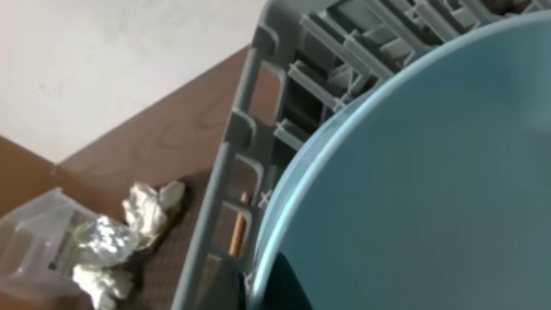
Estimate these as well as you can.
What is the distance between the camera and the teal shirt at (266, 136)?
I can't see the teal shirt here.
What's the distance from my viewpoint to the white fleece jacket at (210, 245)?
I'd need a view that shows the white fleece jacket, and this one doesn't.
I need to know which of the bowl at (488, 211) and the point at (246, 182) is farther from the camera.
the point at (246, 182)
